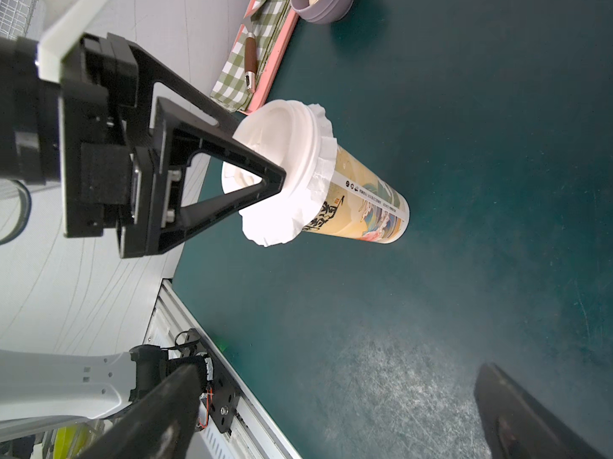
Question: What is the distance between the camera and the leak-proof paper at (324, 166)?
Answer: roughly 18.7 cm

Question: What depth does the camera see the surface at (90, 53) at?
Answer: roughly 13.1 cm

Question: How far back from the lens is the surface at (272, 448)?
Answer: roughly 39.5 cm

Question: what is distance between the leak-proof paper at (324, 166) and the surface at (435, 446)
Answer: roughly 25.9 cm

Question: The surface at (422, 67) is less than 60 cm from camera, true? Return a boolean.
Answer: true

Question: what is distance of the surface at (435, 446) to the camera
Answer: roughly 25.8 cm

